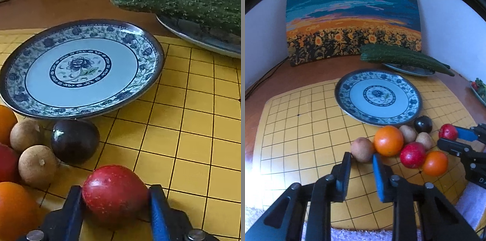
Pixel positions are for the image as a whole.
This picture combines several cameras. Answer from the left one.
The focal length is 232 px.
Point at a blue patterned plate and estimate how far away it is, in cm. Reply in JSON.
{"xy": [78, 67], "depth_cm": 20.3}
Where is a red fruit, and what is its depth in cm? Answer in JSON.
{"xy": [114, 199], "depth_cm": 10.0}
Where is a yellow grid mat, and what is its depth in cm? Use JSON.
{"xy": [229, 143], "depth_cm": 14.9}
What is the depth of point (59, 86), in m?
0.188
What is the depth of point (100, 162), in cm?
14.7
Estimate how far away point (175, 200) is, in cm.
12.8
